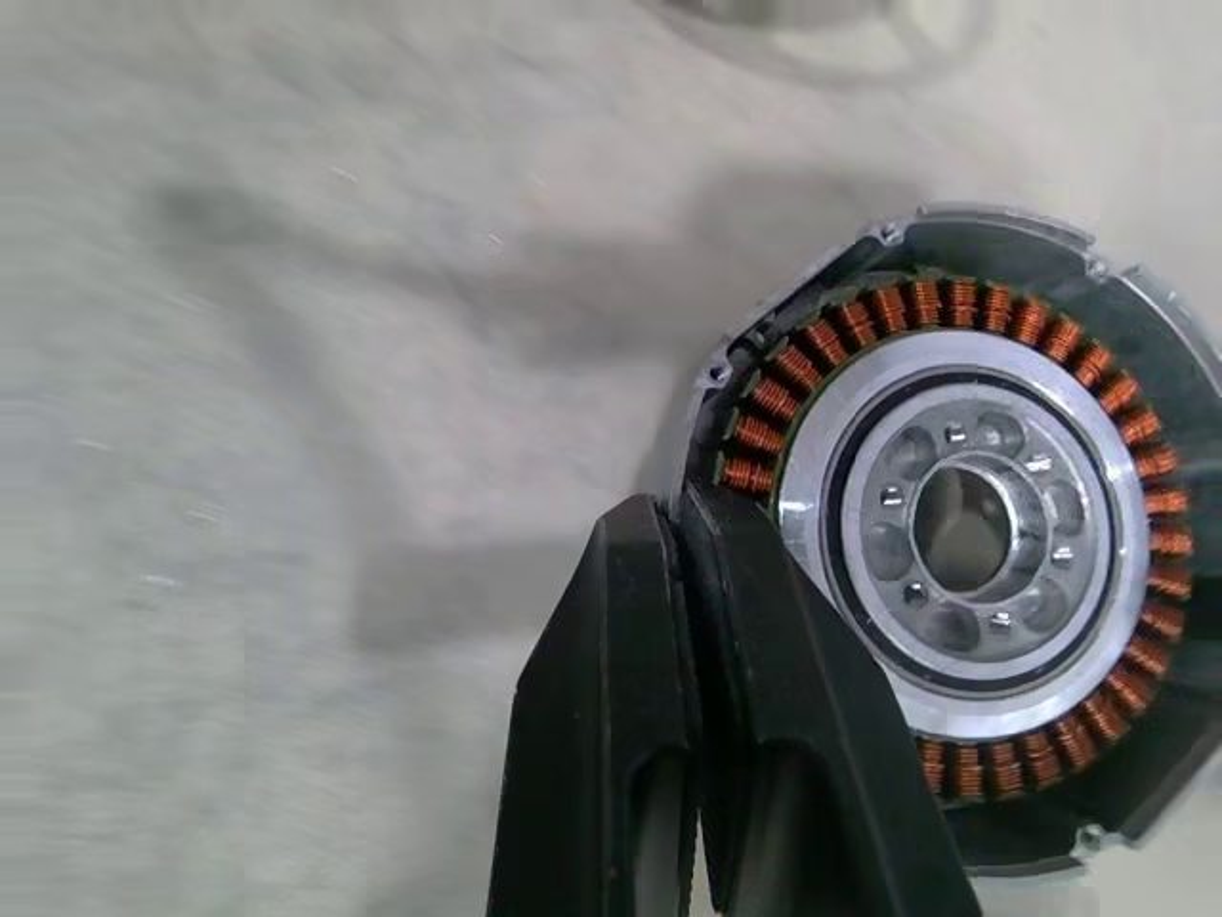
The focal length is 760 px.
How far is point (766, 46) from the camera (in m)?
0.169
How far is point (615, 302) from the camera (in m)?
0.144
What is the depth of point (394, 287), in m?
0.133
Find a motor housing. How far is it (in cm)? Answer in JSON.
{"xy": [955, 518], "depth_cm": 11.7}
